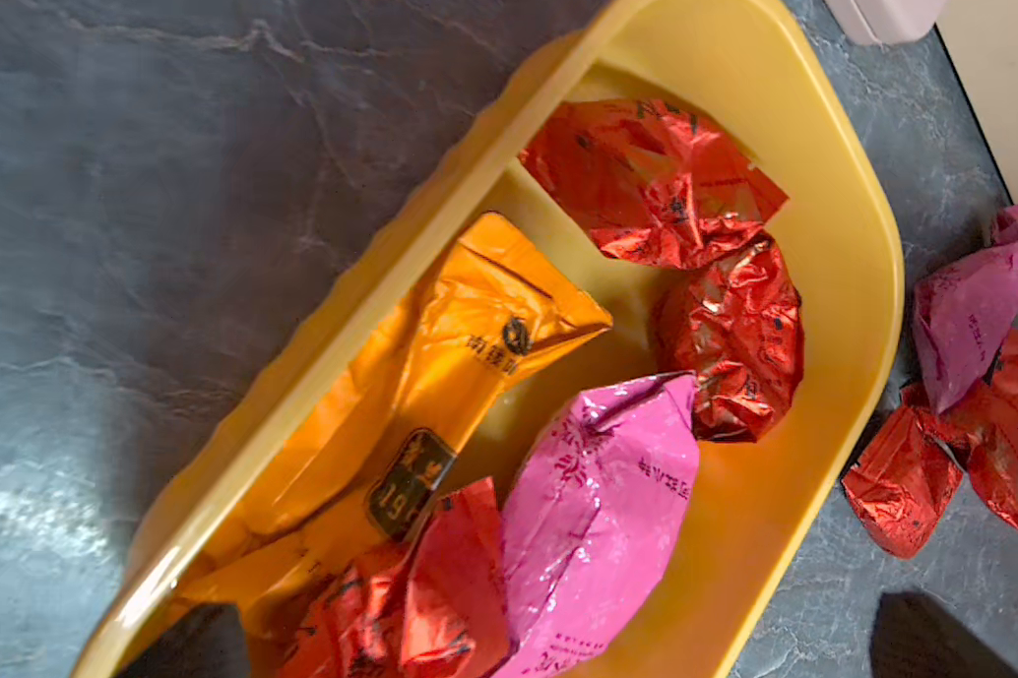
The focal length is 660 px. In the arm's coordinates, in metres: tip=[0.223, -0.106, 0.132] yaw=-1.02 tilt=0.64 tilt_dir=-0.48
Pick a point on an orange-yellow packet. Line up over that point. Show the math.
Orange-yellow packet: at (498, 314)
Spot straight below the gripper: (357, 399)
Offset right in the picture ≈ 0.035 m
Offset up in the picture ≈ 0.022 m
Picture right, in the arm's axes = (cos(yaw), sin(yaw)) = (cos(-1.02), sin(-1.02)) = (0.523, -0.852)
Picture up, in the arm's axes = (-sin(yaw), cos(yaw)) = (0.852, 0.523)
Move = offset right × picture right + offset up × picture up = 0.035 × (0.523, -0.852) + 0.022 × (0.852, 0.523) = (0.037, -0.018) m
New position = tip + move = (0.223, -0.106) + (0.037, -0.018) = (0.260, -0.124) m
Distance to move = √(0.037² + (-0.018)²) = 0.041 m
Lined up to begin with (within 0.02 m)? 0.041 ≥ 0.02, so no
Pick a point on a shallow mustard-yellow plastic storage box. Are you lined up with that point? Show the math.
Shallow mustard-yellow plastic storage box: at (695, 39)
Spot straight below the gripper: (357, 399)
Offset right in the picture ≈ 0.102 m
Offset up in the picture ≈ 0.095 m
Picture right, in the arm's axes = (cos(yaw), sin(yaw)) = (cos(-1.02), sin(-1.02)) = (0.523, -0.852)
Picture up, in the arm's axes = (-sin(yaw), cos(yaw)) = (0.852, 0.523)
Move = offset right × picture right + offset up × picture up = 0.102 × (0.523, -0.852) + 0.095 × (0.852, 0.523) = (0.134, -0.037) m
New position = tip + move = (0.223, -0.106) + (0.134, -0.037) = (0.357, -0.143) m
Distance to move = √(0.134² + (-0.037)²) = 0.139 m
Lined up (within 0.02 m)? 0.139 ≥ 0.02, so no
